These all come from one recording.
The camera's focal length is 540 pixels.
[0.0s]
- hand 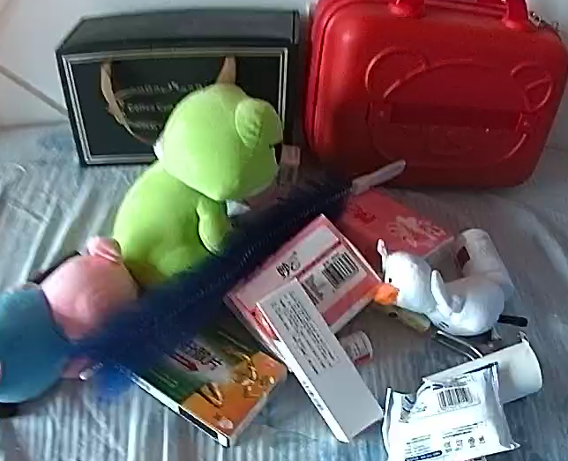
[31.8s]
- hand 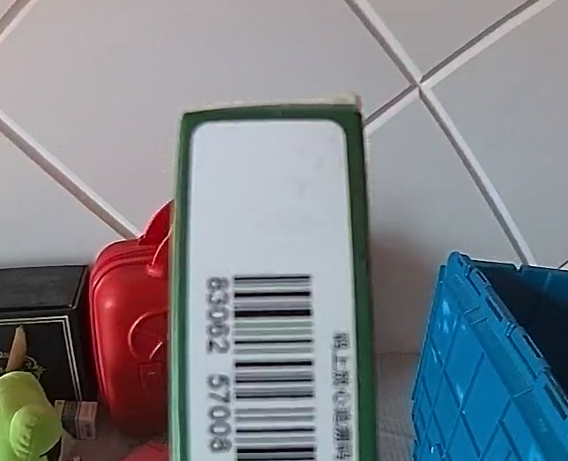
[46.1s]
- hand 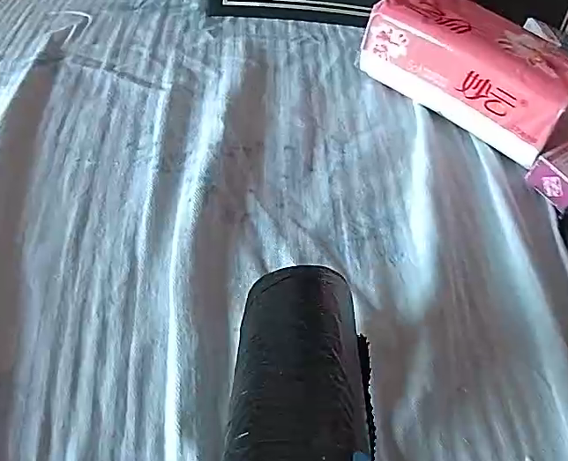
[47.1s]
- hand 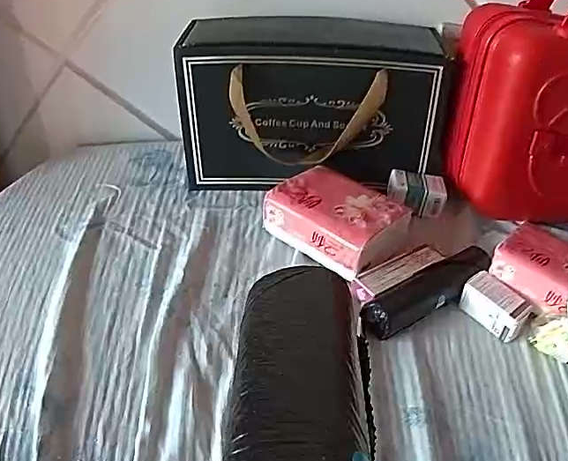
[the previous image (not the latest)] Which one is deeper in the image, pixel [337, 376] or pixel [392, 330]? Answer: pixel [392, 330]
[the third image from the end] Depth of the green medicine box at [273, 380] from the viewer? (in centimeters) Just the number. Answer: 6.4
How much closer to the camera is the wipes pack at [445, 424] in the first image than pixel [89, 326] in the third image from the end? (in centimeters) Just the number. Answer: 25.1
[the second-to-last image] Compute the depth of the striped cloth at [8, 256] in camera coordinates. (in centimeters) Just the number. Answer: 21.2
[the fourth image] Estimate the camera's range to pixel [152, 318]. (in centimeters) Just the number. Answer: 48.3
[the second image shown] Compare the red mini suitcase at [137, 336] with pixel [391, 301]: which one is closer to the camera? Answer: red mini suitcase at [137, 336]
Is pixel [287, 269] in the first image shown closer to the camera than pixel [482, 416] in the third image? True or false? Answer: False
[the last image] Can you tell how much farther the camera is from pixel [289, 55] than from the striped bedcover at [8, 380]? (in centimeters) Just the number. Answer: 10.3
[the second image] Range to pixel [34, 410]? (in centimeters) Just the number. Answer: 45.0
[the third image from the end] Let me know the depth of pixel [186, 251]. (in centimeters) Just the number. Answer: 7.0
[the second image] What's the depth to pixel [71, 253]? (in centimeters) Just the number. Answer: 72.9
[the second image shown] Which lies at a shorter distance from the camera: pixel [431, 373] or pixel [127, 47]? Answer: pixel [431, 373]
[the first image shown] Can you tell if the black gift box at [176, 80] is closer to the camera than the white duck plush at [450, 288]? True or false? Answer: False
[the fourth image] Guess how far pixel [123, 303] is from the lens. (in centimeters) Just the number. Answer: 49.9
